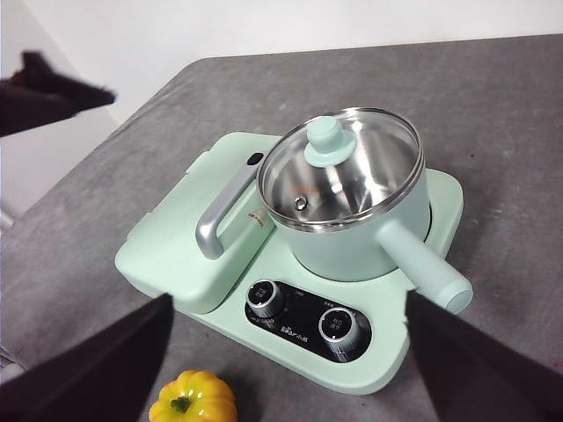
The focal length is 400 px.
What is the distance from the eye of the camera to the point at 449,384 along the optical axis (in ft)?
0.31

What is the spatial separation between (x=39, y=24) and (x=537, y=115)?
1469 mm

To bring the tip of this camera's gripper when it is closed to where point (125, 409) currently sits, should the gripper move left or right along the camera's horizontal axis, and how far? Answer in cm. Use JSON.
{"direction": "left", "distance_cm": 3.9}

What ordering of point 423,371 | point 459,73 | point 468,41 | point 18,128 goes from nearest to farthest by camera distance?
point 423,371 < point 18,128 < point 459,73 < point 468,41

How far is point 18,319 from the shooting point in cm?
60.8

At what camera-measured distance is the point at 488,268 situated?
1.326ft

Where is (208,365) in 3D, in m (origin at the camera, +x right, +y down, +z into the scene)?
(-0.088, 0.173, 0.443)

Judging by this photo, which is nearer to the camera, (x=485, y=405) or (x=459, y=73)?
(x=485, y=405)

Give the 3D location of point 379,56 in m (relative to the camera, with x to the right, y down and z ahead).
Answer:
(0.173, -0.291, 0.755)

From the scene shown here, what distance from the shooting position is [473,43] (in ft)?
2.22

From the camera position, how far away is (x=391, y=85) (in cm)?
67.8

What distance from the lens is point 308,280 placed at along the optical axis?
40.4 centimetres

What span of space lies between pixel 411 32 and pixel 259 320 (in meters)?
0.61

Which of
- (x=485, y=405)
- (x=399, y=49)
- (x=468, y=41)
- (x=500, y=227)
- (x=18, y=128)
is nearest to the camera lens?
(x=485, y=405)

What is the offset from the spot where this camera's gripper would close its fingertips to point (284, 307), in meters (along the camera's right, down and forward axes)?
(-0.005, 0.066, 0.266)

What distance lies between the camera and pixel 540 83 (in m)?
0.56

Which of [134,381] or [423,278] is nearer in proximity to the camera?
[134,381]

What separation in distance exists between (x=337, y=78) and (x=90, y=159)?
0.57m

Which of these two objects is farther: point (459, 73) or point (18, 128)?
point (459, 73)

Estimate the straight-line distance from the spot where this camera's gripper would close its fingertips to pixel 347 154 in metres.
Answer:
0.24

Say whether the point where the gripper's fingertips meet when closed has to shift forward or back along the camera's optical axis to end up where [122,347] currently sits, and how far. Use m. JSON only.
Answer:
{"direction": "back", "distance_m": 0.032}

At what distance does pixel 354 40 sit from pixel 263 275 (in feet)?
1.91

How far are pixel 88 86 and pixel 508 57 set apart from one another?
1.968ft

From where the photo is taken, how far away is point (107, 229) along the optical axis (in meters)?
0.69

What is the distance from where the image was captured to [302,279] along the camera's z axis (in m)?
0.41

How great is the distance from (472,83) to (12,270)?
2.719 feet

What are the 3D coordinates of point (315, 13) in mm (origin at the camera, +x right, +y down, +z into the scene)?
(54, -395, 802)
